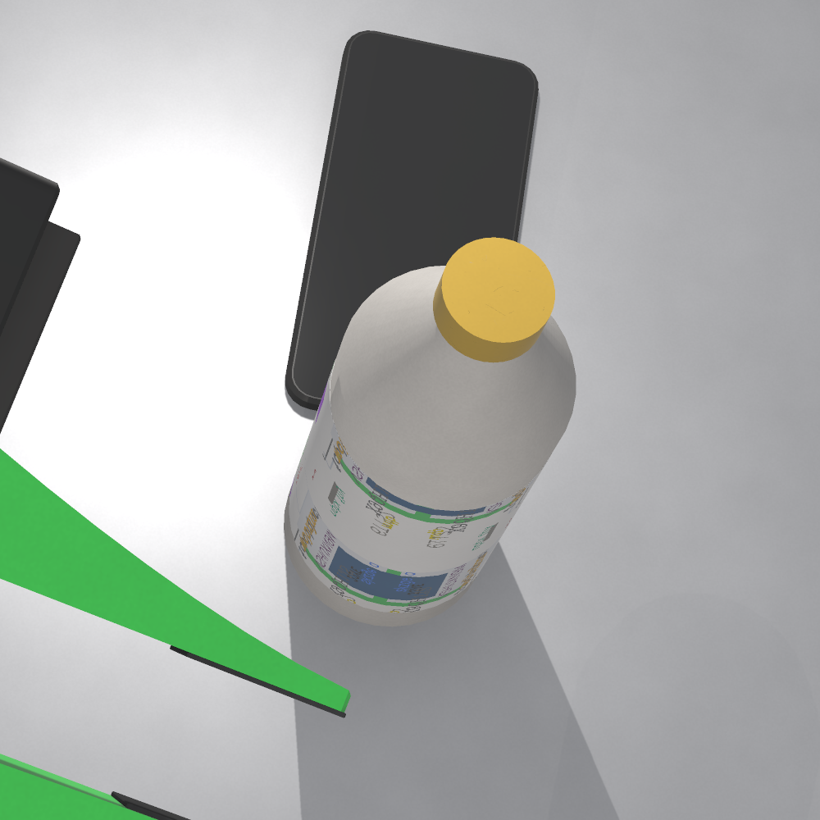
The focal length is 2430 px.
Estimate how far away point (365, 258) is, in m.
0.826
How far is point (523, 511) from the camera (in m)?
0.809
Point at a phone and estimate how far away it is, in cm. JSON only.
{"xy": [406, 179], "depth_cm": 84.0}
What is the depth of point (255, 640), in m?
0.371
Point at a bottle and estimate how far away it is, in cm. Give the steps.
Location: (430, 434)
Opposite edges: (331, 370), (531, 488)
Size in pixels = √((531 - 331)² + (488 - 370)²) = 232 px
Real size ≈ 6.6 cm
Distance = focal length × real size / size in pixels = 2430 × 6.6 / 232 = 69.1 cm
